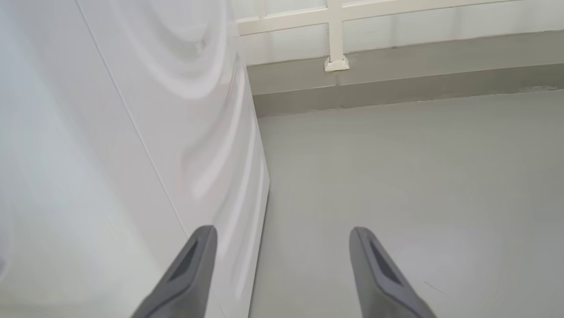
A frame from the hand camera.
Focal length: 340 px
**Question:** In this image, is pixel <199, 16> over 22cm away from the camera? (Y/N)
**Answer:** Y

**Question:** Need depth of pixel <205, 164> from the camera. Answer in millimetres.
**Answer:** I'd say 384mm.

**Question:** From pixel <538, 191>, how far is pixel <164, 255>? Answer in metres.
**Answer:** ~0.698m

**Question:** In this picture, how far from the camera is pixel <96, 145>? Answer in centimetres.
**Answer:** It's roughly 20.7cm from the lens.

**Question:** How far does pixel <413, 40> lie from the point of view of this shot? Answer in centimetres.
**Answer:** Estimated at 117.8cm.

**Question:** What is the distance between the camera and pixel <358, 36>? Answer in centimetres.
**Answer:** I'd say 118.3cm.

